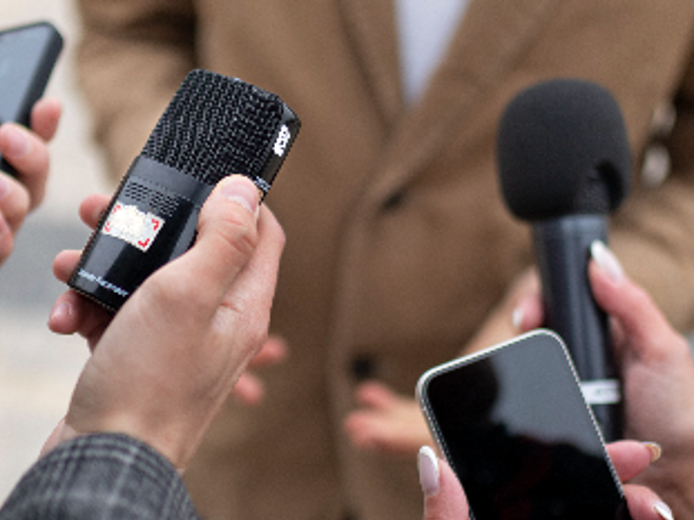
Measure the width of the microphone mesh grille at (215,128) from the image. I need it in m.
0.063 metres
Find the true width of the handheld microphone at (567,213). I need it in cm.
5.3 centimetres
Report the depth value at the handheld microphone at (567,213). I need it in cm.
47.8 centimetres
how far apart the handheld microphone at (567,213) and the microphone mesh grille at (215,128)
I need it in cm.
17.3 centimetres
